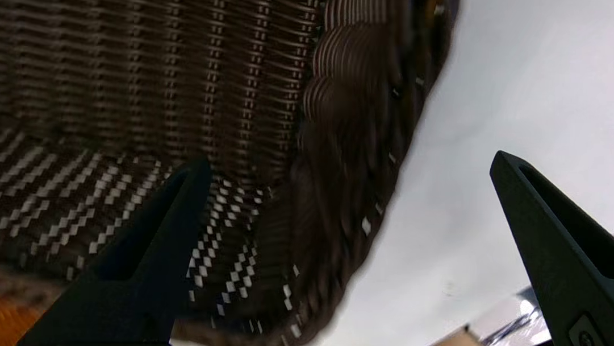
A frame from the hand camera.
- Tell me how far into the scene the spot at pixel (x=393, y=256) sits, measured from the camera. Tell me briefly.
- 27.1 centimeters or so.
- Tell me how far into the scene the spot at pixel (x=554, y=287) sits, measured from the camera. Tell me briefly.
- 9.6 centimeters or so.
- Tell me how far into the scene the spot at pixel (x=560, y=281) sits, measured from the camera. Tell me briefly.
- 9.3 centimeters or so.
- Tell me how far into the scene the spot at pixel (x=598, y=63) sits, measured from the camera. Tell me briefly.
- 23.9 centimeters or so.
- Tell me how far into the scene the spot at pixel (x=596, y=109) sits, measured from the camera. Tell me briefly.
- 25.1 centimeters or so.
